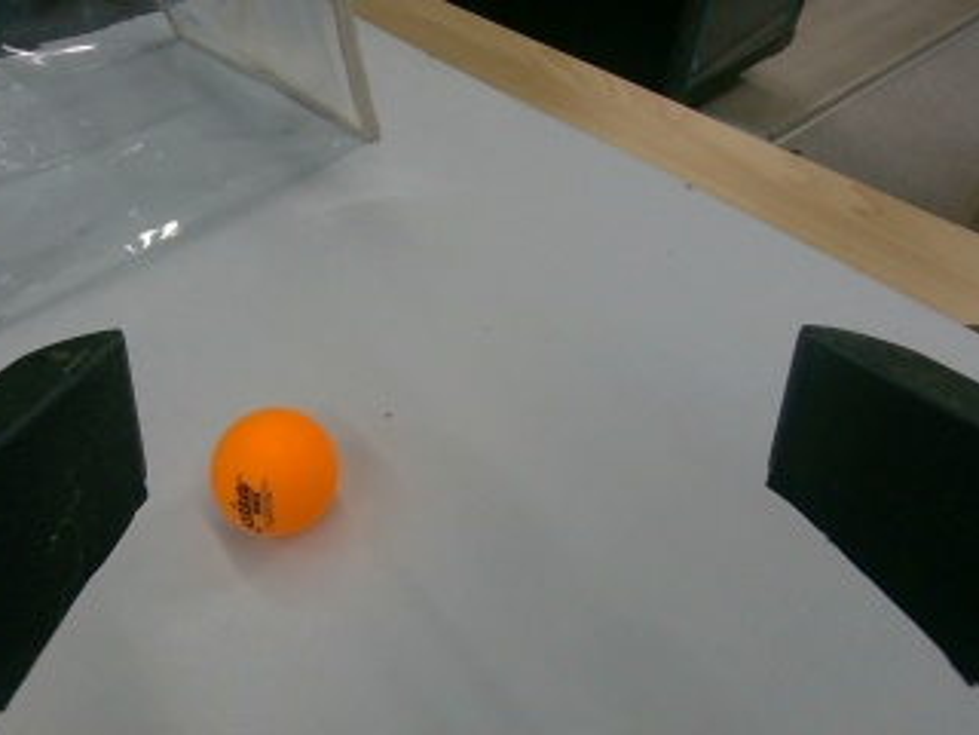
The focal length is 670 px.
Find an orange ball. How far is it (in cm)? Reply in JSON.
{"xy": [273, 454], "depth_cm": 19.6}
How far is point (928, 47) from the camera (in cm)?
191.8
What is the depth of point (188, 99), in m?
0.414
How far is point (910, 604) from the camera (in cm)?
7.3
